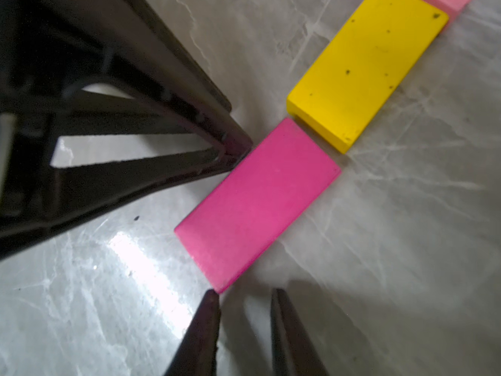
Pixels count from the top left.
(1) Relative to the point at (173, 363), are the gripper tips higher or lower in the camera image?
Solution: higher
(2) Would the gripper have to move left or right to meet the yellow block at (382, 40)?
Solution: right
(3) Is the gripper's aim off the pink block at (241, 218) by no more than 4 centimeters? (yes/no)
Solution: yes
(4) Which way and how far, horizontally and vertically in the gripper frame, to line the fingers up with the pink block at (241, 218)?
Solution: 2 millimeters to the left, 28 millimeters up
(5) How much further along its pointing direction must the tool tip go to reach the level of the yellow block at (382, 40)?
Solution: roughly 44 millimeters
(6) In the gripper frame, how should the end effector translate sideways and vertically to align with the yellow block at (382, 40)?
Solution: 51 millimeters to the right, 82 millimeters up
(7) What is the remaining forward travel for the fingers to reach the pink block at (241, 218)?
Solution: roughly 11 millimeters
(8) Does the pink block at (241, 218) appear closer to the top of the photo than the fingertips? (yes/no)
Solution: yes
